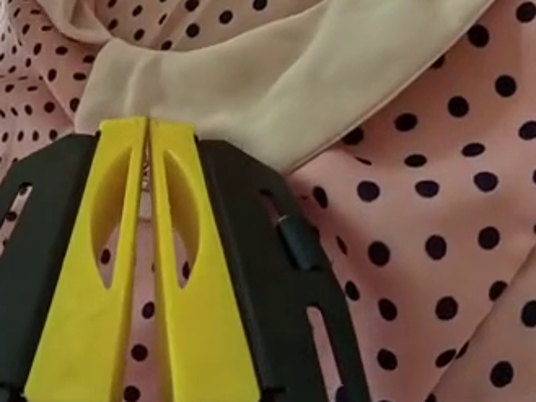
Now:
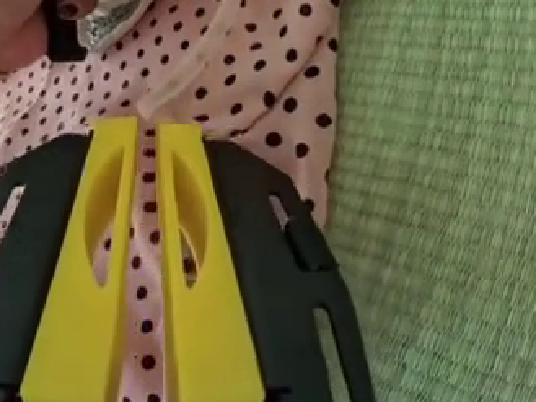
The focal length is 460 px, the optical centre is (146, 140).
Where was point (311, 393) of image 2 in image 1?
on the gripper
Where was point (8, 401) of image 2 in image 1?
on the gripper
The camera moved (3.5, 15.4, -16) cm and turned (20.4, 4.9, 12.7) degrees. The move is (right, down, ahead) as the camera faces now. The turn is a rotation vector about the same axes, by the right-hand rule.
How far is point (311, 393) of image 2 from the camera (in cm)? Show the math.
Same point in image 1: it moves with the camera, so can't triangulate
Estimated depth ≈ 6.1 cm
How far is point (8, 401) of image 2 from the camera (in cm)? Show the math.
Same point in image 1: it moves with the camera, so can't triangulate
Estimated depth ≈ 6.1 cm
